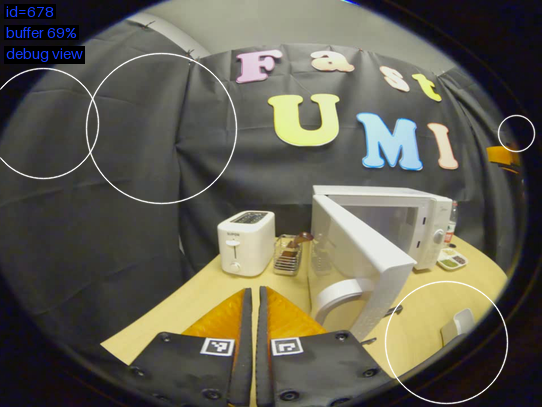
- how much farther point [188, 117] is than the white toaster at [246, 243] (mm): 328
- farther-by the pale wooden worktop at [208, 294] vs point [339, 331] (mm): 336
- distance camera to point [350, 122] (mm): 729
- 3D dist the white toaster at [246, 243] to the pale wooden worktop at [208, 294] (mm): 192
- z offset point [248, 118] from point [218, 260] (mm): 178
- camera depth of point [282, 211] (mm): 808
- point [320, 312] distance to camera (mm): 148
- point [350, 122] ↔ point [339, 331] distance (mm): 909
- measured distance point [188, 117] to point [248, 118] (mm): 343
